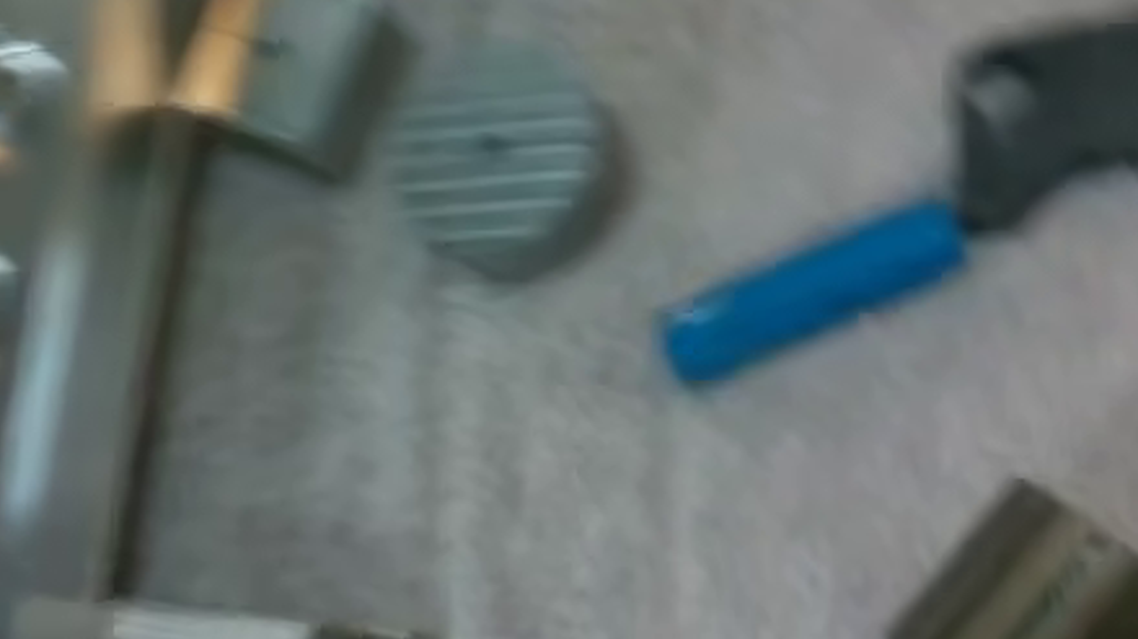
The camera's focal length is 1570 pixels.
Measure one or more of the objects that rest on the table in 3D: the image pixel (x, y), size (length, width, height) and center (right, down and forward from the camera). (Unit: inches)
1. blue cylinder: [751, 316], [2.5, 0.7, 0.6], [2.1, -0.2, 13.4] in
2. round gray ribbed knob: [503, 156], [1.9, 1.8, 1.1], [-0.5, -1.4, 14.3] in

